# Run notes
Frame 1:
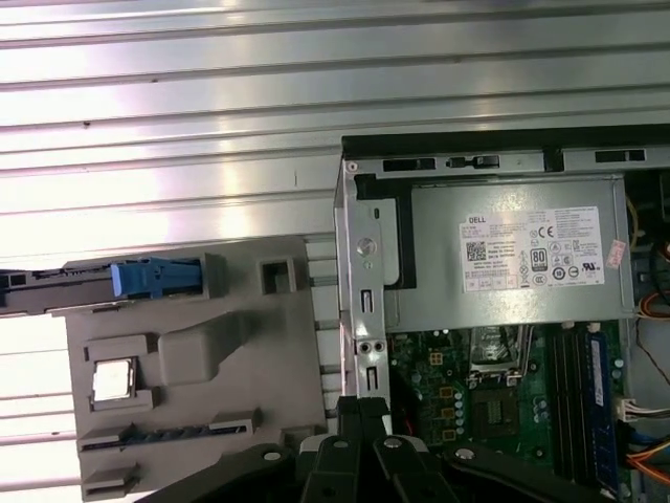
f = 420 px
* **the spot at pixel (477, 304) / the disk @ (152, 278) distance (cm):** 18
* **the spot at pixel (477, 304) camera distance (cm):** 22
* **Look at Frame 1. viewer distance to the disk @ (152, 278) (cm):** 24
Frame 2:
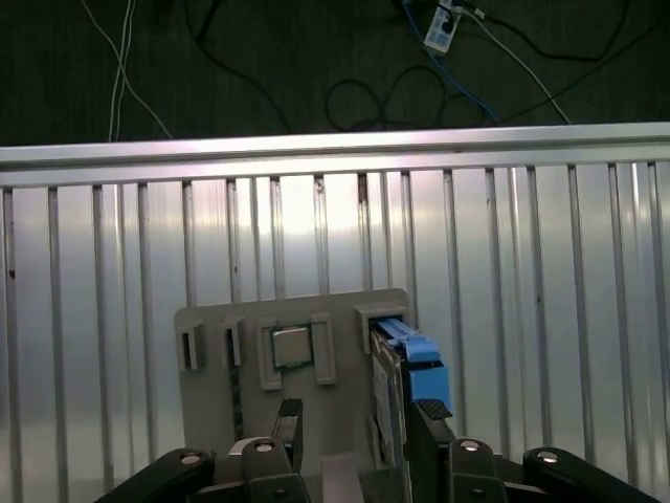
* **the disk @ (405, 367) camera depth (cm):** 22
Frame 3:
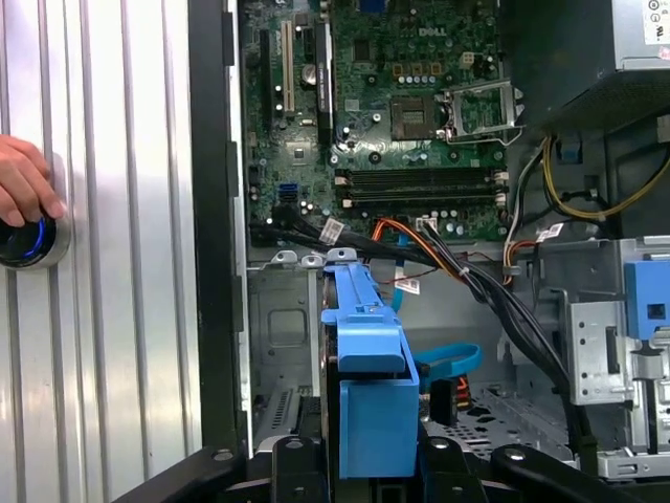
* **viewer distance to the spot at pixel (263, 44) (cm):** 39
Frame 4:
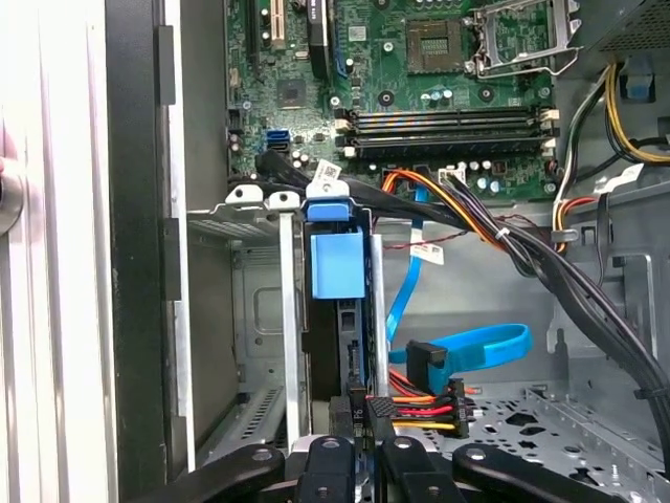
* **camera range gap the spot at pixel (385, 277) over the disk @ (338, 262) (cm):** 15
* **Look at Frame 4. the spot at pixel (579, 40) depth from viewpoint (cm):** 28
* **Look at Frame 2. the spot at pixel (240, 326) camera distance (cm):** 36
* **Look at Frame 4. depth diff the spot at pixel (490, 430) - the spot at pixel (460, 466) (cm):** 15
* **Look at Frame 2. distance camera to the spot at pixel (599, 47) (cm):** 129
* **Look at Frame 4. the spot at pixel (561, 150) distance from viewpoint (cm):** 31
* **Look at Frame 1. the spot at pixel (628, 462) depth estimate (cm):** 34
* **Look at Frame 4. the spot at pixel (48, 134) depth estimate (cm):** 34
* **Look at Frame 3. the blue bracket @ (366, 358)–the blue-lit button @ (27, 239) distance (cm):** 38
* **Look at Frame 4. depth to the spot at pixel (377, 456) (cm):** 12
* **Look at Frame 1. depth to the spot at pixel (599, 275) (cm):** 22
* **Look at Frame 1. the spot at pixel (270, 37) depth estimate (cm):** 39
